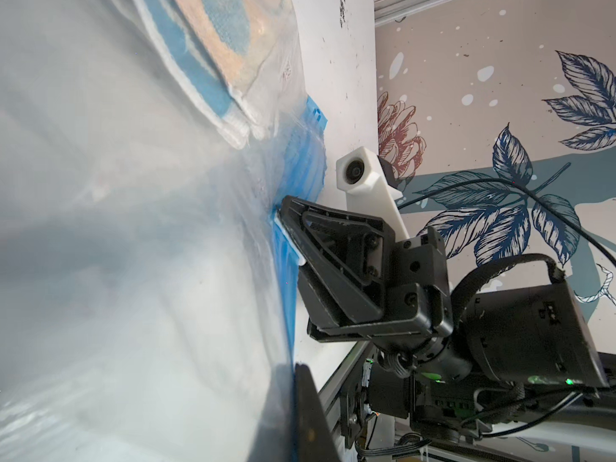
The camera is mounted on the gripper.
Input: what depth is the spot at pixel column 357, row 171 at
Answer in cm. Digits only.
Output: 23.9
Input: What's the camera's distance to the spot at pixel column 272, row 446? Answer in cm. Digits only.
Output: 6.5
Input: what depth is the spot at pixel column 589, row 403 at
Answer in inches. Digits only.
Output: 9.8
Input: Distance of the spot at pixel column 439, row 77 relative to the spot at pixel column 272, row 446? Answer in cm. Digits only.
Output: 81.5
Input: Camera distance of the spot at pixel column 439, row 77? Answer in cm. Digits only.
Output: 69.9
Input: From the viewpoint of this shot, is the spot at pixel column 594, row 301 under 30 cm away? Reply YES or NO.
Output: NO
